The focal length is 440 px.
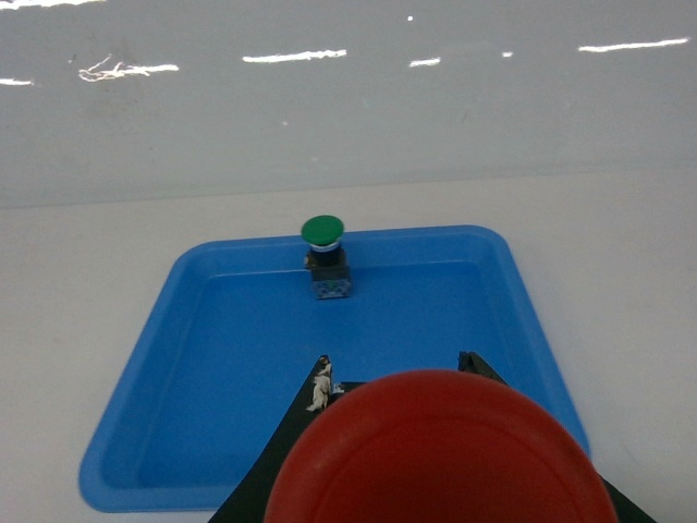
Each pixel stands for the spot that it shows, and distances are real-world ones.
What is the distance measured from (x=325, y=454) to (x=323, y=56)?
541 mm

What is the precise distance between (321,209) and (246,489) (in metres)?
0.481

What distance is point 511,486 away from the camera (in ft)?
0.200

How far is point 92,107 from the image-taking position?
55.9 cm

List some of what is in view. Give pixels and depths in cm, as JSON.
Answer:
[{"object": "green-capped button", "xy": [327, 254], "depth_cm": 37.6}, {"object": "shallow blue tray", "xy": [164, 381], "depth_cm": 35.7}, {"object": "red button", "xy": [441, 452], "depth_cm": 6.5}]

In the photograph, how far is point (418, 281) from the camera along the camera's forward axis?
422mm

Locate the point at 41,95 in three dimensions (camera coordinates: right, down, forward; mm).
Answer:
(-405, -228, 554)

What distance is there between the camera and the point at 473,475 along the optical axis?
0.205ft

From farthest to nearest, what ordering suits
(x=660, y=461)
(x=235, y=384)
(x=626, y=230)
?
(x=626, y=230), (x=235, y=384), (x=660, y=461)

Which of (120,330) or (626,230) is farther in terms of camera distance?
(626,230)

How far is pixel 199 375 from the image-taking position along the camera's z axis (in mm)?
362

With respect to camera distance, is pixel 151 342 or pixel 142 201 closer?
pixel 151 342

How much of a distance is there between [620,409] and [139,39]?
0.624 m

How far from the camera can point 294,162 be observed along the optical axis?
22.84 inches

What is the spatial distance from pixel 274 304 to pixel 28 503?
0.224 meters

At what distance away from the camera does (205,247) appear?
44.2 cm

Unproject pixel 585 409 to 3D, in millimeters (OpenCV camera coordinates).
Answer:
(161, 97, 315)

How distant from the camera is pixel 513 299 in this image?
36.1 centimetres
